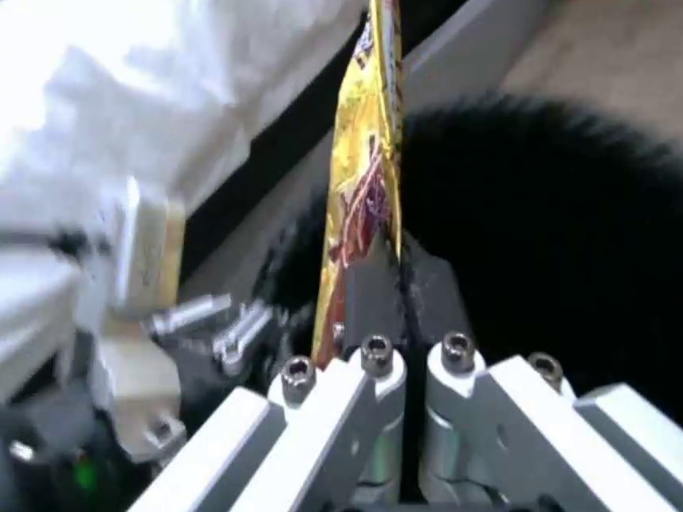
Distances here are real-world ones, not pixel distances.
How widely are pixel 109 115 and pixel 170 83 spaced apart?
0.283 feet

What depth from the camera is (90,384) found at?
6.65 inches

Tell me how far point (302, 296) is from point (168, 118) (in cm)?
42.3

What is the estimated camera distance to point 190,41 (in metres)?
0.567

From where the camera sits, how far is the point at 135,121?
54.4cm

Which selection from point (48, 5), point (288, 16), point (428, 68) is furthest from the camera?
point (428, 68)

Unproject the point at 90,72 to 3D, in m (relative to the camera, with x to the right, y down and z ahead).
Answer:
(-0.323, -0.178, 0.507)

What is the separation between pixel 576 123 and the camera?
194mm

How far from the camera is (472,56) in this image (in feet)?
3.038

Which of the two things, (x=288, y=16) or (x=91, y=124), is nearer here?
(x=91, y=124)

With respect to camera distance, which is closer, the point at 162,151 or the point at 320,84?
the point at 162,151

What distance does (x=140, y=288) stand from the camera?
176 millimetres

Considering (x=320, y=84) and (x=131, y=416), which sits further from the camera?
(x=320, y=84)

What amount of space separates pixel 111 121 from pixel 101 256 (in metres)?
0.430

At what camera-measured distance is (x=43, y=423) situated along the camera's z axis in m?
0.155

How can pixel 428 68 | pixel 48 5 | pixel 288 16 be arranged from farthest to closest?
pixel 428 68
pixel 288 16
pixel 48 5

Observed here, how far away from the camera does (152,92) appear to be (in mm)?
549

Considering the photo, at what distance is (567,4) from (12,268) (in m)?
1.344

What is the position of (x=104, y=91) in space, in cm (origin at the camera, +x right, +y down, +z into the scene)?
(-31.2, -16.2, 51.7)

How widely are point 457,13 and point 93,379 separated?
0.949m

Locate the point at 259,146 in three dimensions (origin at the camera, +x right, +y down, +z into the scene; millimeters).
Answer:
(-150, -151, 716)

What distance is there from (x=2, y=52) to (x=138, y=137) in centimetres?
15.4

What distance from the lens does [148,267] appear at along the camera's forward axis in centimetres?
17.8
